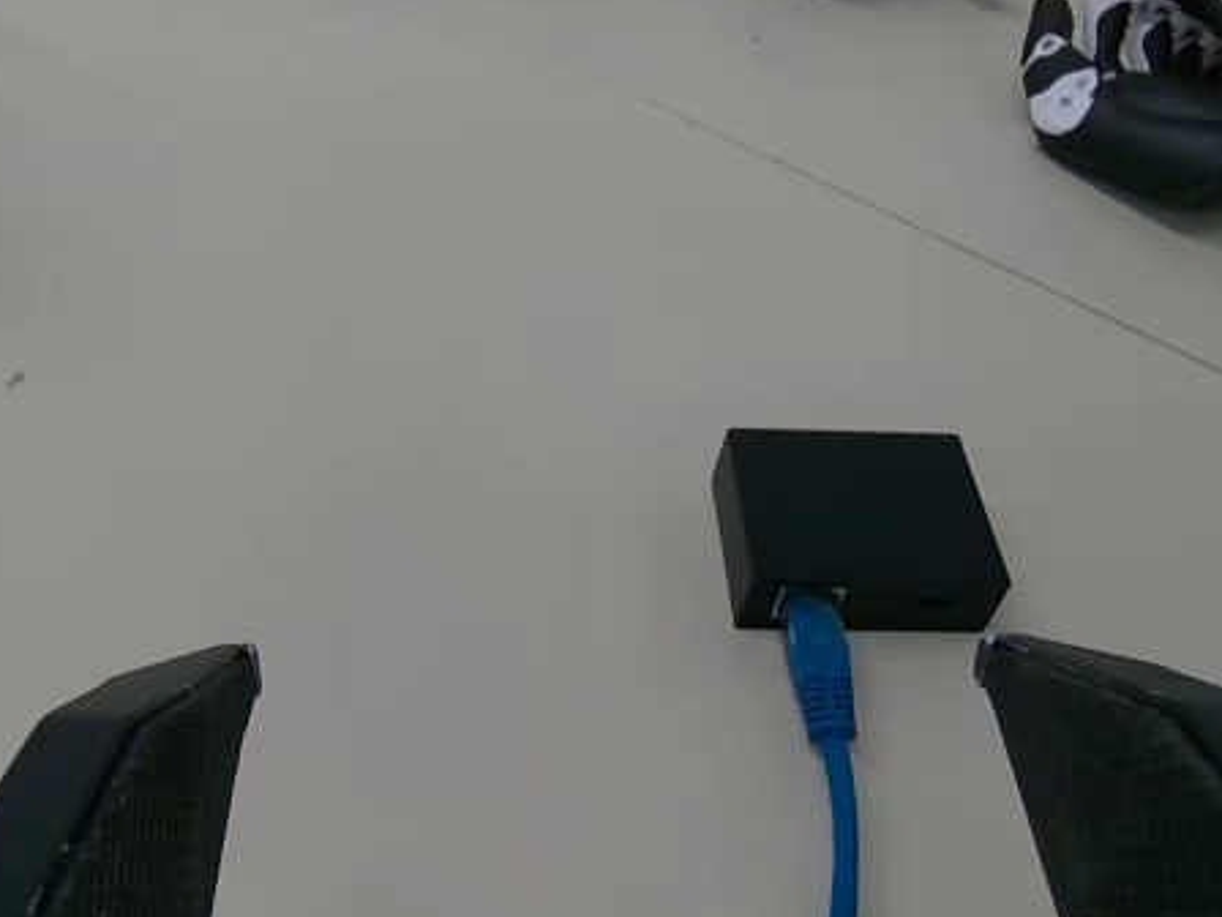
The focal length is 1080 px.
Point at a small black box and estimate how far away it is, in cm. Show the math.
Location: (868, 517)
Opposite edges: (720, 527), (990, 533)
Apparent span = √((990 − 720)² + (533 − 527)²) = 270 px
True span ≈ 5.7 cm
Distance = focal length × true span / apparent span = 1080 × 5.7 / 270 = 22.8 cm
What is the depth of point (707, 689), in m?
0.22
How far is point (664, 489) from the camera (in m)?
0.25
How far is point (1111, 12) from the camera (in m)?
0.36
